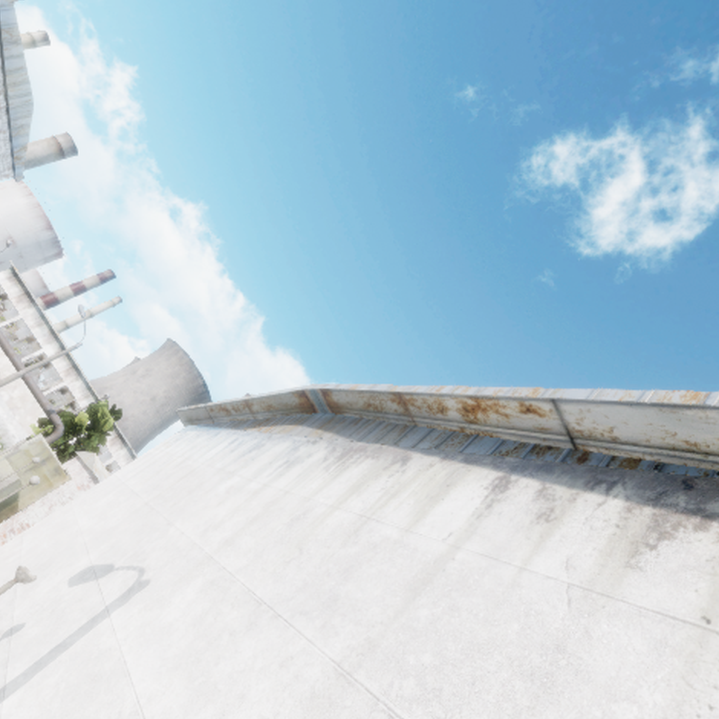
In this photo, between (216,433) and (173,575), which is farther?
(216,433)

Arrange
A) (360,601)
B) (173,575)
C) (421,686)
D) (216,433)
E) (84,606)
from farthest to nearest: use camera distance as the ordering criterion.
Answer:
(216,433), (84,606), (173,575), (360,601), (421,686)

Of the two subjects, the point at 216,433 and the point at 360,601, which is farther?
the point at 216,433

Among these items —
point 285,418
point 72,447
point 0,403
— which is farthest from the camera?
point 0,403

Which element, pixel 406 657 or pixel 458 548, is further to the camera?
pixel 458 548

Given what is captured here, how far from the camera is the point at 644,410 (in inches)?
162

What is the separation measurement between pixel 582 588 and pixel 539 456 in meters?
1.79

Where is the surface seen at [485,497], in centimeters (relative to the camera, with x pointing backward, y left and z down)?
(-495, -124, 137)

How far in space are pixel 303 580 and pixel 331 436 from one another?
368cm

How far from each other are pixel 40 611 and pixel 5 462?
88.9 ft

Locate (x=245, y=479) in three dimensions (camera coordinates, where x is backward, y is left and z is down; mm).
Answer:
(-8781, 2071, 2156)

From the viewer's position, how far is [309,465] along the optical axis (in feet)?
26.0

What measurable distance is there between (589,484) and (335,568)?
2.57 metres

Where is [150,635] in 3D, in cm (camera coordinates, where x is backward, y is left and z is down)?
(-554, 238, 313)

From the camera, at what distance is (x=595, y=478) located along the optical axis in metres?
4.45

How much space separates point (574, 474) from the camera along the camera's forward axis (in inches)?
182

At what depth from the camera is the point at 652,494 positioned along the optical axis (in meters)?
3.97

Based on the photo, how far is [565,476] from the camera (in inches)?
184

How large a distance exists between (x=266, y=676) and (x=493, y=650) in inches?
77.0

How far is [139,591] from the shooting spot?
22.0 ft

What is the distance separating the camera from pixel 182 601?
232 inches

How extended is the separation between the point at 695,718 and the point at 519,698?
34.9 inches

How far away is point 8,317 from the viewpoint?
7019 cm
